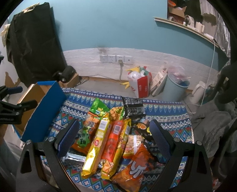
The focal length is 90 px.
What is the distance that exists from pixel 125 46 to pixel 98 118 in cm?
69.8

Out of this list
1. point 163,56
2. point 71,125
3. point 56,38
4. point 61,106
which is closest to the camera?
point 71,125

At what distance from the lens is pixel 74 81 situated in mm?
1047

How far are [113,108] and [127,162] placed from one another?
0.678ft

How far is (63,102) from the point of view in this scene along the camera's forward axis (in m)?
0.400

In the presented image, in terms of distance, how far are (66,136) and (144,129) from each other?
0.829 feet

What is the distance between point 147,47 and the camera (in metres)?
0.692

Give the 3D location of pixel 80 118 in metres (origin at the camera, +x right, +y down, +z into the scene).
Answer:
(-0.146, 0.097, 0.363)

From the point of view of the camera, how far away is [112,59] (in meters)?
0.866

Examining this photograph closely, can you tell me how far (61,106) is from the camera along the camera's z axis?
0.385 metres

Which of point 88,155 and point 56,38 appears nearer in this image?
point 88,155

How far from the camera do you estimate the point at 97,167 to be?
20.0 centimetres

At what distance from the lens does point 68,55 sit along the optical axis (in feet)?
3.083

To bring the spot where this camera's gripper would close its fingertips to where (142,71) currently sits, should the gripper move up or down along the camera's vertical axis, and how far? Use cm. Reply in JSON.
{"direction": "up", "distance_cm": 25.1}

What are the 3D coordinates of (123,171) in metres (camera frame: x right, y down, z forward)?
(0.024, 0.198, 0.175)

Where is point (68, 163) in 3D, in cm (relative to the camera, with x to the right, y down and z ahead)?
(-16.2, 23.8, 21.9)

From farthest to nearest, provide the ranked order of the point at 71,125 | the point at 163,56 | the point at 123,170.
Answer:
the point at 163,56 > the point at 123,170 > the point at 71,125

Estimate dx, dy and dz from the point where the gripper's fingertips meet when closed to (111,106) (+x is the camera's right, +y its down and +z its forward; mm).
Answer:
(-18, 9, 265)

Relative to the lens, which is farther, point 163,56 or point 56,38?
point 56,38

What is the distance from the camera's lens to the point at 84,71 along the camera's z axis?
107.3cm

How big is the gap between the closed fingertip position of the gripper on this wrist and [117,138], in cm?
16.6

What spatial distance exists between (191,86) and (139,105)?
0.937m

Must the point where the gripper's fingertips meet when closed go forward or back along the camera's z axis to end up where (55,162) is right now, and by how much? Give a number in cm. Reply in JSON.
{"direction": "back", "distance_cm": 9.0}

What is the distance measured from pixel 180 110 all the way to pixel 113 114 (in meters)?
0.299

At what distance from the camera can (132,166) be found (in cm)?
17.7

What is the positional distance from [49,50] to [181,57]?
1.327 meters

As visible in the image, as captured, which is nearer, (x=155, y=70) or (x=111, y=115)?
(x=111, y=115)
